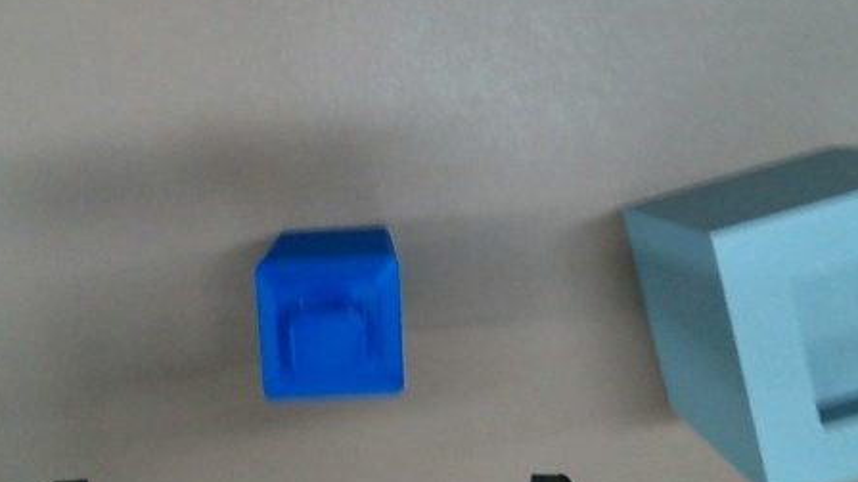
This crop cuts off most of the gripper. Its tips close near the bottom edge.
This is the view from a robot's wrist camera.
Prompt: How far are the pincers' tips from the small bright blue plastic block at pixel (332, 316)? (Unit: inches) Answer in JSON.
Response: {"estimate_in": 2.5}

